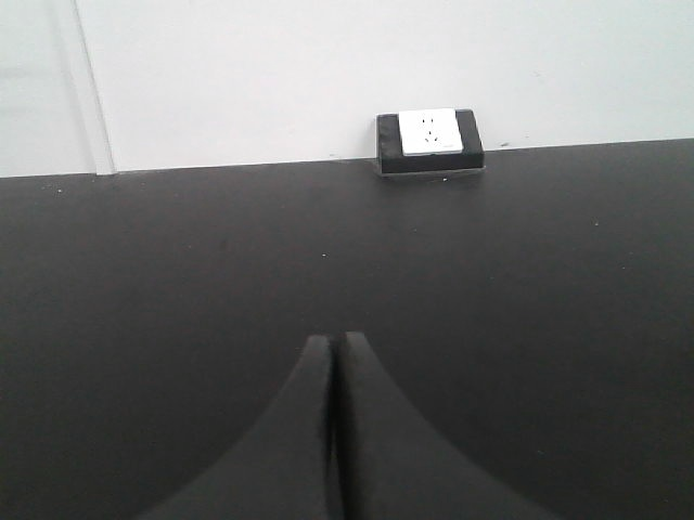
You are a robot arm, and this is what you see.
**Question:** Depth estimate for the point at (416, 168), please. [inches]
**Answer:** It's 30.2 inches away.

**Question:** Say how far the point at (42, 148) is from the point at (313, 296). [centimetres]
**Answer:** It comes to 61.0 centimetres.

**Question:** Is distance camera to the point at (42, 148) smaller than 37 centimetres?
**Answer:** No

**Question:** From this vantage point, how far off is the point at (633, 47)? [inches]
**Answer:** Roughly 31.2 inches.

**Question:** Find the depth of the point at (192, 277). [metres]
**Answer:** The camera is 0.507 metres from the point at (192, 277).

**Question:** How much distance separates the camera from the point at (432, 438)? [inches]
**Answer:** Looks like 3.0 inches.

